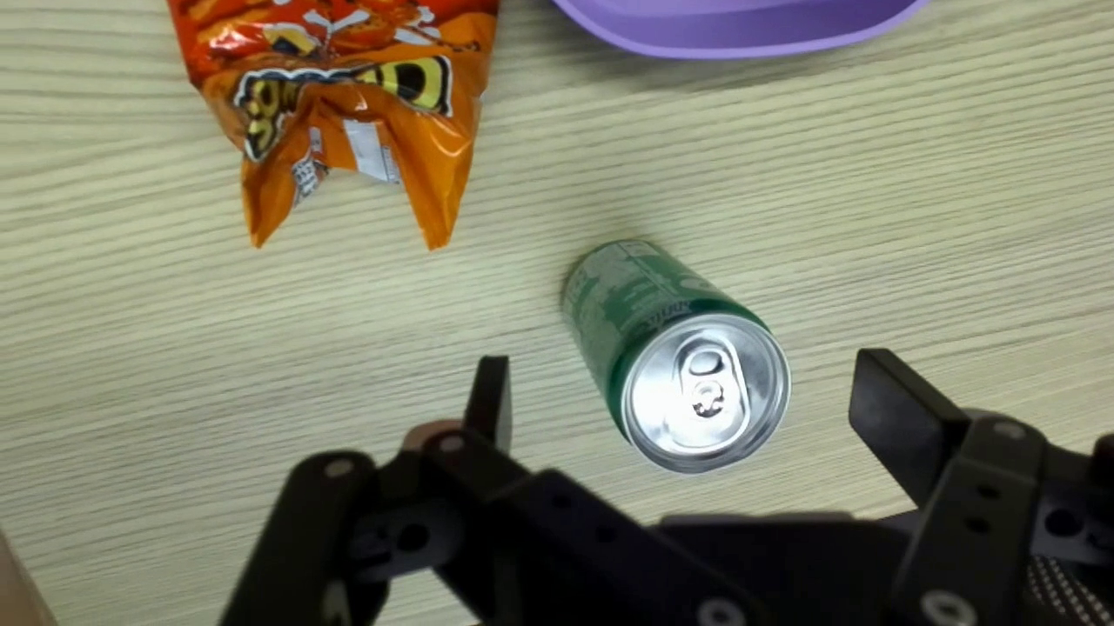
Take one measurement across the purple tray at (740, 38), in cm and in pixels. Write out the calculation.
True size ≈ 11.5 cm
Opposite edges: (586, 29), (889, 29)
Size in pixels = 889 − 586 = 303 px
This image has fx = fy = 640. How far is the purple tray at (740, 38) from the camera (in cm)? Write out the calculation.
Distance from the camera = focal length × true size ÷ size in pixels = 640 × 11.5 ÷ 303 = 24.3 cm
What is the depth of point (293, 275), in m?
0.261
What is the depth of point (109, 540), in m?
0.285
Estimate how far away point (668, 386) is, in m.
0.191
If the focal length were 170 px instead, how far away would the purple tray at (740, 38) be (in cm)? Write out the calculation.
Distance from the camera = focal length × true size ÷ size in pixels = 170 × 11.5 ÷ 303 = 6.5 cm
